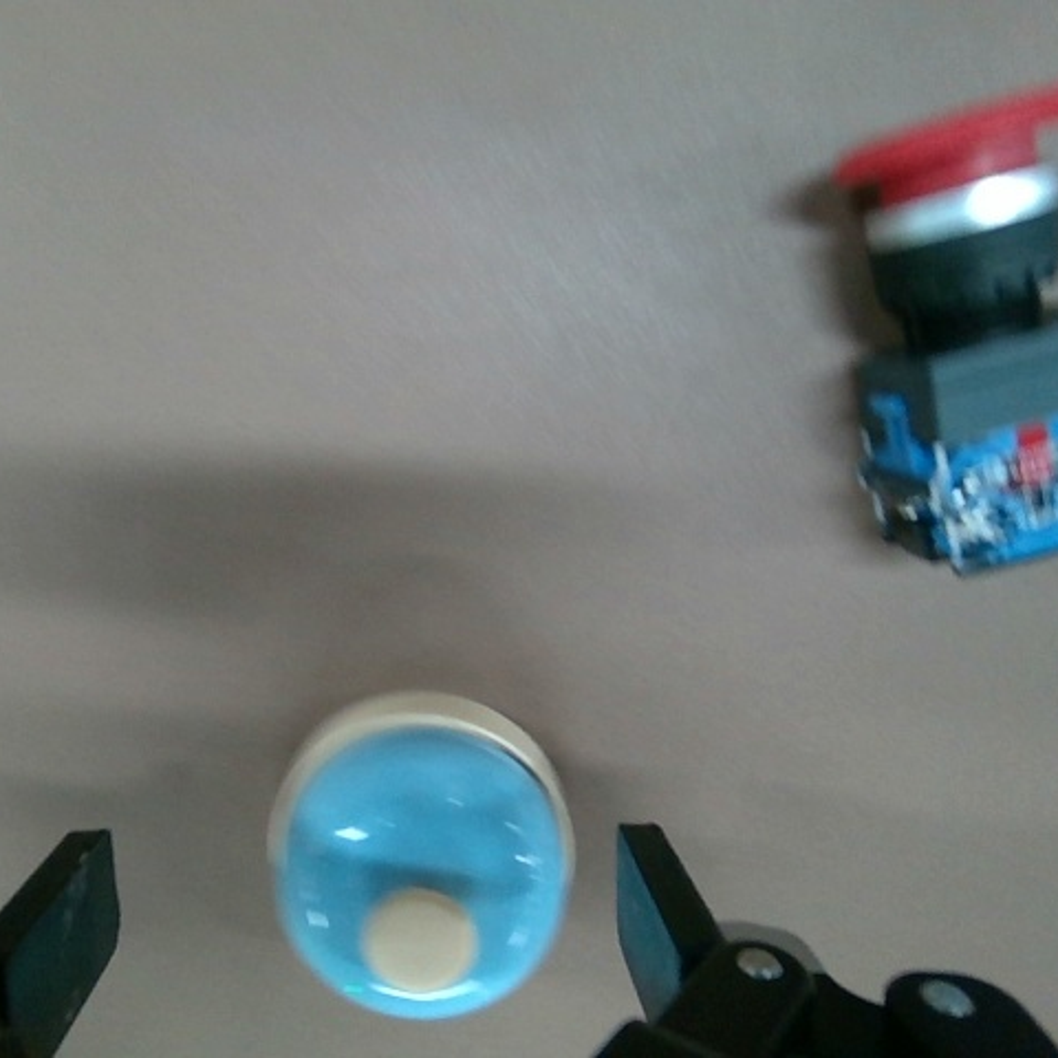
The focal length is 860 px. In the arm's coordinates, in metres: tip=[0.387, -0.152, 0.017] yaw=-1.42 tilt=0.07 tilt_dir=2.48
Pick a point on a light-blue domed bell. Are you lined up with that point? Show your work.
Light-blue domed bell: pixel (417, 882)
Going straight down, the gripper lands at: (364, 842)
Gap right in the image ≈ 0.011 m
Gap up in the image ≈ -0.004 m
Image right, in the arm's axes = (cos(yaw), sin(yaw)) = (cos(-1.42), sin(-1.42)) = (0.150, -0.989)
Image up, in the arm's axes = (-sin(yaw), cos(yaw)) = (0.989, 0.150)
Move = gap right × image right + gap up × image up = 0.011 × (0.150, -0.989) + (-0.004) × (0.989, 0.150) = (-0.002, -0.011) m
New position = tip + move = (0.387, -0.152) + (-0.002, -0.011) = (0.385, -0.163) m
Distance to move = √((-0.002)² + (-0.011)²) = 0.011 m
Lined up (within 0.02 m)? 0.011 < 0.02, so yes
